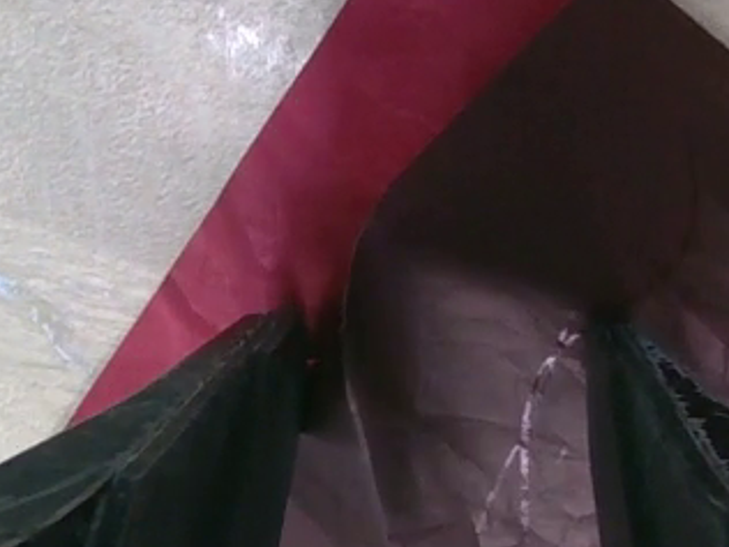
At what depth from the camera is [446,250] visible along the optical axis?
0.472ft

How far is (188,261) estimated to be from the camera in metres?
0.158

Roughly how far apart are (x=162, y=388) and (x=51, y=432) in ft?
0.271

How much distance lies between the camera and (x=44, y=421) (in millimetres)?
186

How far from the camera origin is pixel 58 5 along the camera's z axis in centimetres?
14.0

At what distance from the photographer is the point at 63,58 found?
14.4cm

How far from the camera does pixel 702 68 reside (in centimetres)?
12.3

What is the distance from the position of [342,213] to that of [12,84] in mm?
51

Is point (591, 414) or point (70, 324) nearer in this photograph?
point (591, 414)

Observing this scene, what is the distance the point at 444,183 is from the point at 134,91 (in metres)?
0.046

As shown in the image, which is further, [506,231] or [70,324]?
[70,324]

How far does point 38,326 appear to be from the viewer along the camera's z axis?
0.174 m

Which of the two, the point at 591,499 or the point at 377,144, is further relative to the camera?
the point at 591,499

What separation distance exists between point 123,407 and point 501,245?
0.058 metres

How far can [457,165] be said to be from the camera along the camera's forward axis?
0.450 feet

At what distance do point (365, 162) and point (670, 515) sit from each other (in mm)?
72

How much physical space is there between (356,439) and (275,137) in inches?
2.04

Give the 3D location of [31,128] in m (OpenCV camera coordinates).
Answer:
(-0.048, -0.022, 0.152)

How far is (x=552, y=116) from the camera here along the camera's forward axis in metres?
0.130

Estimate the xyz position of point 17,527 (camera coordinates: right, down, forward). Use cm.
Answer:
(-2.5, 1.8, 7.7)

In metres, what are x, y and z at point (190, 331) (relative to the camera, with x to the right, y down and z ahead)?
(-0.027, 0.009, 0.165)
